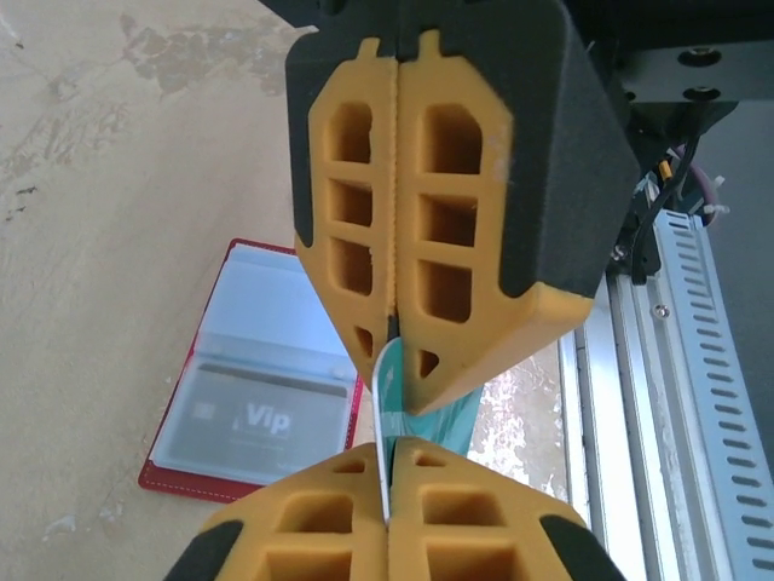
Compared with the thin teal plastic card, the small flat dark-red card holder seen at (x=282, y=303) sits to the left in the photo.
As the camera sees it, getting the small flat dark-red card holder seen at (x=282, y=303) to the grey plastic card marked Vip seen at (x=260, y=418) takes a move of 0.00 metres left, 0.06 metres down and 0.04 metres back.
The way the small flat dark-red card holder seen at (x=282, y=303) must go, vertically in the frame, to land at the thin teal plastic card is down.
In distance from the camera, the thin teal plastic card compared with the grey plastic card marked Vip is closer.
